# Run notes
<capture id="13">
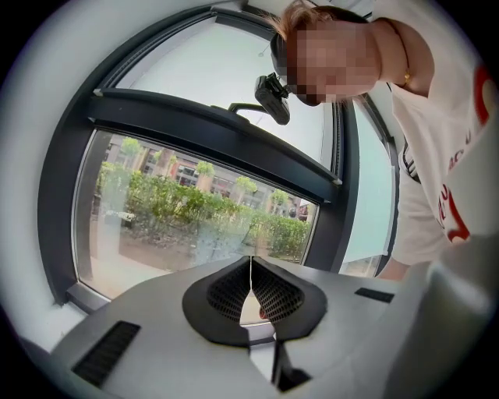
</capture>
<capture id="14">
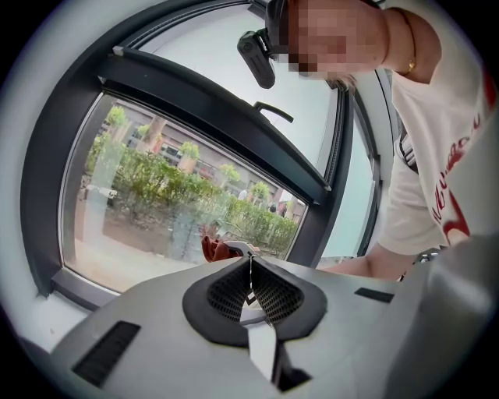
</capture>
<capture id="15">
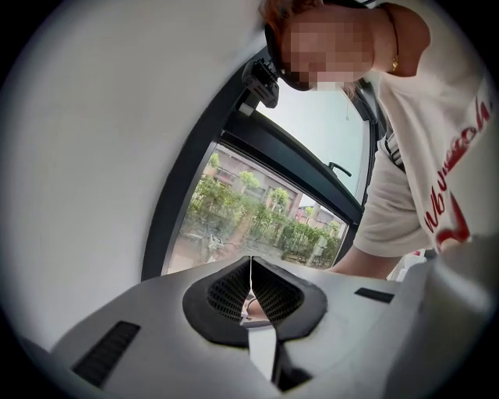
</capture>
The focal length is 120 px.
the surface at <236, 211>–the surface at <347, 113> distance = 87.9 centimetres
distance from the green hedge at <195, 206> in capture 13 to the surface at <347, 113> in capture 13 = 79.1 centimetres
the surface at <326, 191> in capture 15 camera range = 42.0 centimetres
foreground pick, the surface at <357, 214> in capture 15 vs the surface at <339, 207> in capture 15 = the surface at <339, 207> in capture 15
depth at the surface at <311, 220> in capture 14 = 51.7 centimetres
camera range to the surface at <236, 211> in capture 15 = 43.5 centimetres
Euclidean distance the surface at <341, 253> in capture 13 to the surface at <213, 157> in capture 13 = 53.3 centimetres
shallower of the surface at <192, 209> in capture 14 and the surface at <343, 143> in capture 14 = the surface at <192, 209> in capture 14
